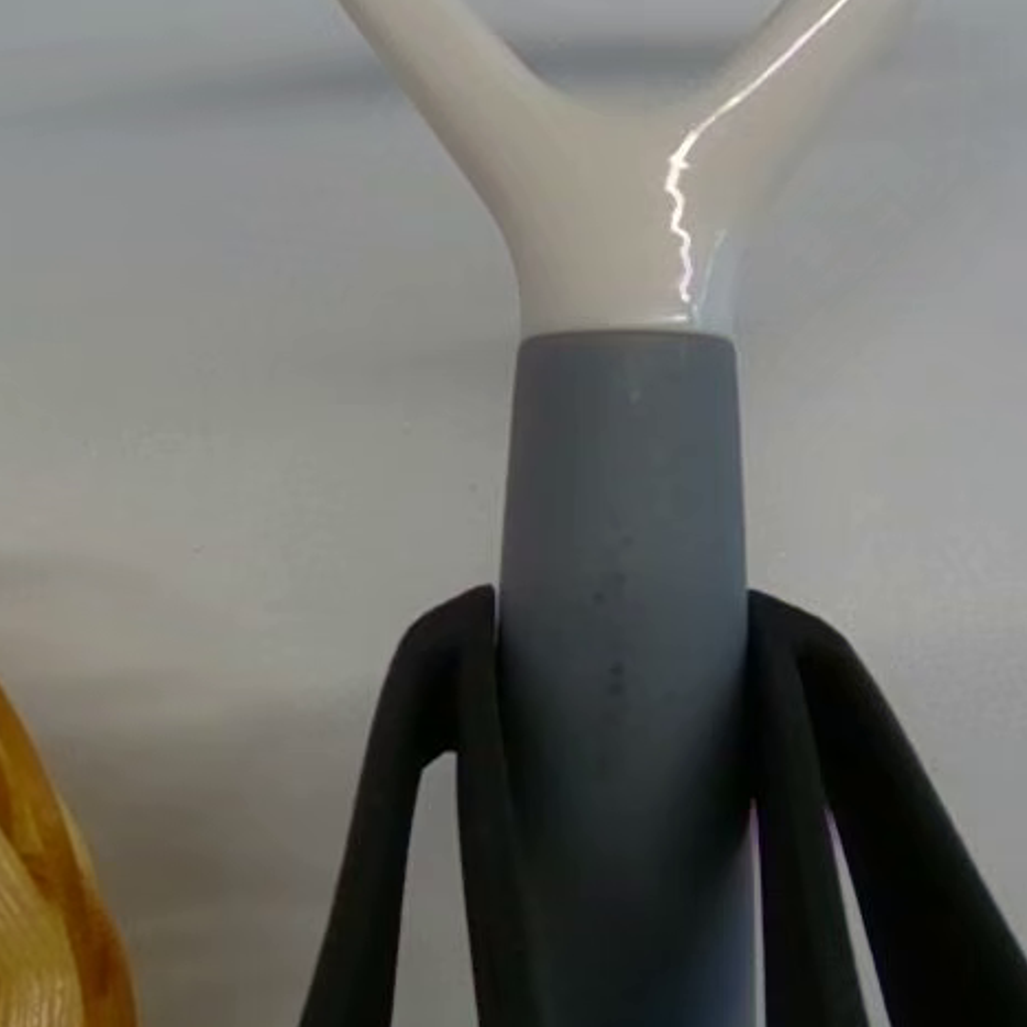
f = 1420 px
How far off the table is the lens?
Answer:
6.5 in
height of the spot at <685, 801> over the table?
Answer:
2.1 in
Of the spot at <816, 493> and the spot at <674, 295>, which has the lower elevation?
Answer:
the spot at <816, 493>
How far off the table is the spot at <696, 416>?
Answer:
2.1 in
